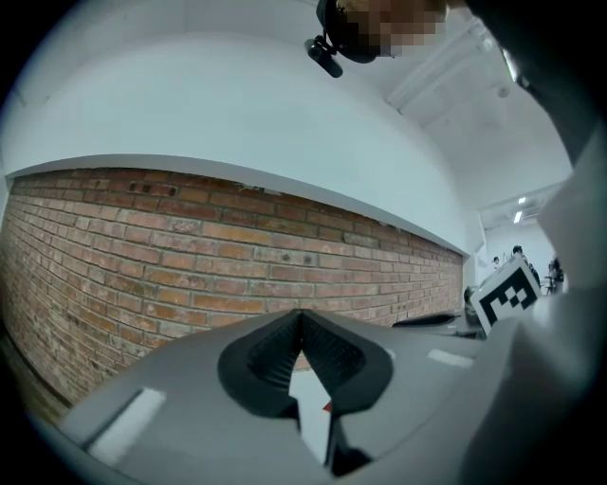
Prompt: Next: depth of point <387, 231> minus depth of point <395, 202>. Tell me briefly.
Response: About 14.4 centimeters further away.

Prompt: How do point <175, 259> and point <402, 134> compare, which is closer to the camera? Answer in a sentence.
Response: Point <175, 259> is the nearer one.

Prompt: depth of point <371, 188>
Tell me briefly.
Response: About 53.0 centimeters from the camera.

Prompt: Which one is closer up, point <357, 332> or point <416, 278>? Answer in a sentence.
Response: Point <357, 332> sits closer.

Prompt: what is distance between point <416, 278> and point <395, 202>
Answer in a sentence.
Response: The distance is about 57.8 centimeters.

